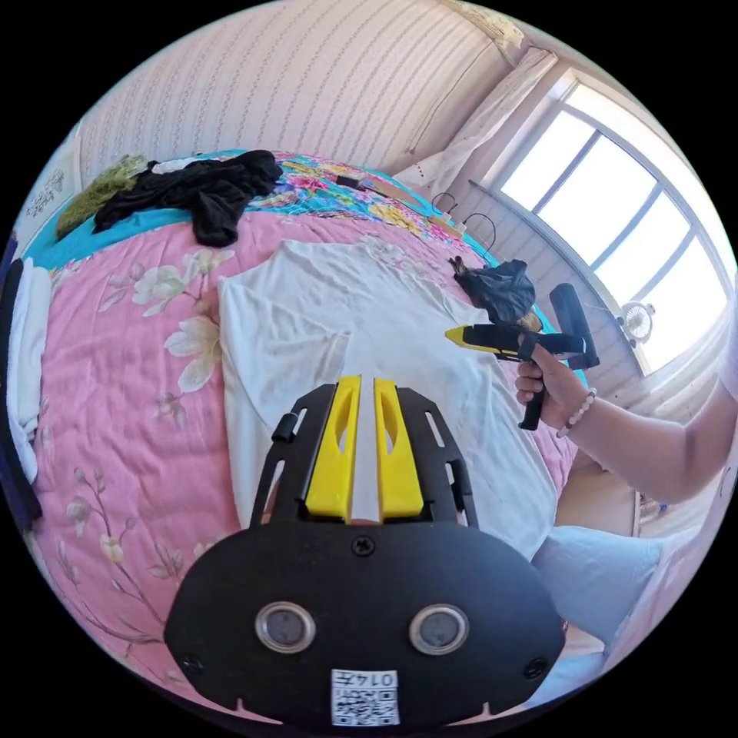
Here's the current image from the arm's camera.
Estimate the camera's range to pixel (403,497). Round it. Pixel (403,497) sits about 0.06 meters away.
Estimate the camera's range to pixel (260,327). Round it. Pixel (260,327) sits about 0.26 meters away.
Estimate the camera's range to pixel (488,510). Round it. Pixel (488,510) sits about 0.25 meters away.
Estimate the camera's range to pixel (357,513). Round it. Pixel (357,513) sits about 0.20 meters away.
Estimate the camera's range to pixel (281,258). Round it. Pixel (281,258) sits about 0.33 meters away.
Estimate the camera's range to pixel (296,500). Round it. Pixel (296,500) sits about 0.06 meters away.
